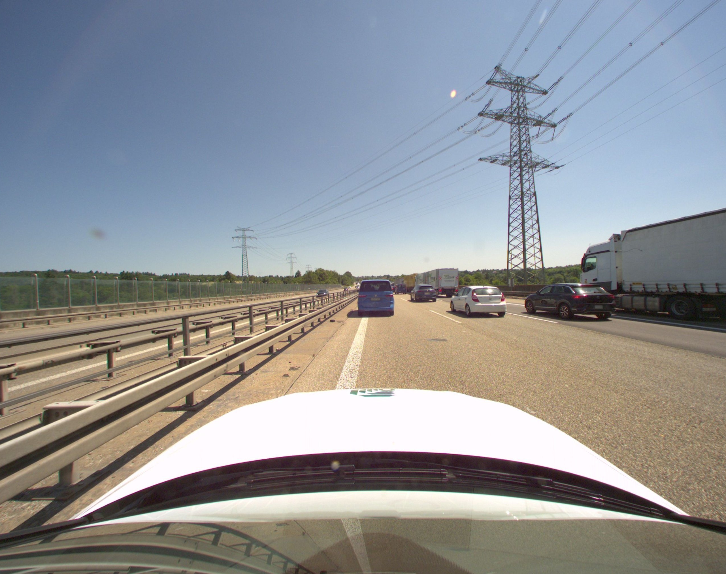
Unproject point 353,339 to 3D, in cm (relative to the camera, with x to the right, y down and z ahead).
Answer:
(-25, 150, 802)

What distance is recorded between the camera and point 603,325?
9421 mm

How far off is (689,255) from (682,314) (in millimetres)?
2282

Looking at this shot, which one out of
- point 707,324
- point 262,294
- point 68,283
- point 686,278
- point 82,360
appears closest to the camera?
point 82,360

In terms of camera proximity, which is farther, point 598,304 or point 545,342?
point 598,304

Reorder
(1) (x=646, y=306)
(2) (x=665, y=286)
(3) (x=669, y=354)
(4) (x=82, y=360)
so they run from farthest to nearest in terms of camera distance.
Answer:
(1) (x=646, y=306) → (2) (x=665, y=286) → (3) (x=669, y=354) → (4) (x=82, y=360)

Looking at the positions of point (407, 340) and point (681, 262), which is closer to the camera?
point (407, 340)

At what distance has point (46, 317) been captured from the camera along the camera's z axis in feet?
63.4

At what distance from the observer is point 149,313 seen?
1154 inches

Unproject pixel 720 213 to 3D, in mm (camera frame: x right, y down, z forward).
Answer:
(12450, -2525, 9226)

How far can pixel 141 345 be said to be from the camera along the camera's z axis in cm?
572

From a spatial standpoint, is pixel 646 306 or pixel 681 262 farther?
pixel 646 306

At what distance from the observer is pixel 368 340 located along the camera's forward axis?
7633 mm

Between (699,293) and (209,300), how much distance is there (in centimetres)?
4626

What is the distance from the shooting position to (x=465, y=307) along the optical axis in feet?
44.8

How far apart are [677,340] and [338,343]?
8.75m

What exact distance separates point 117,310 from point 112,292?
2.68 m

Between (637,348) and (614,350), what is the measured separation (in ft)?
2.10

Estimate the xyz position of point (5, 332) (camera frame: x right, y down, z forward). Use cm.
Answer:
(-2111, 266, 1679)

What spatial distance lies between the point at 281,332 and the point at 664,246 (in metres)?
15.4

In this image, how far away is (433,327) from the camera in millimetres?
9811

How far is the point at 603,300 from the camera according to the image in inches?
420

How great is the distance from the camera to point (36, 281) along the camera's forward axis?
19885 mm
